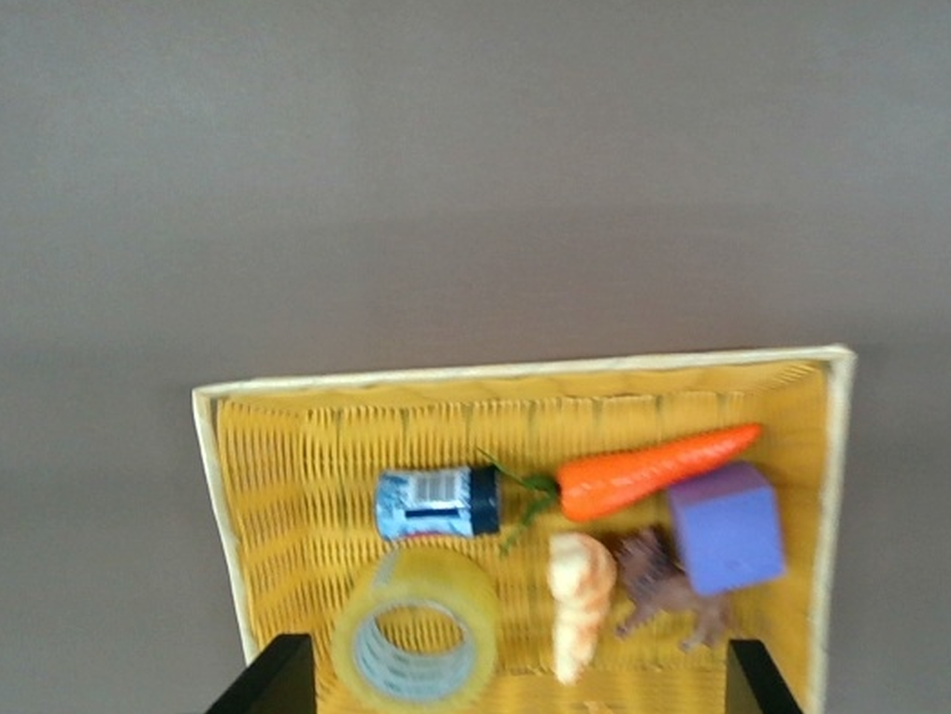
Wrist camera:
[request] Out of the yellow basket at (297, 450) and the small bottle, which is closer to the end effector? Format: JSON
[reply] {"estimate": "small bottle"}
[request] Closer to the jaws, the tape or is it the purple block? Format: JSON
[reply] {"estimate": "purple block"}
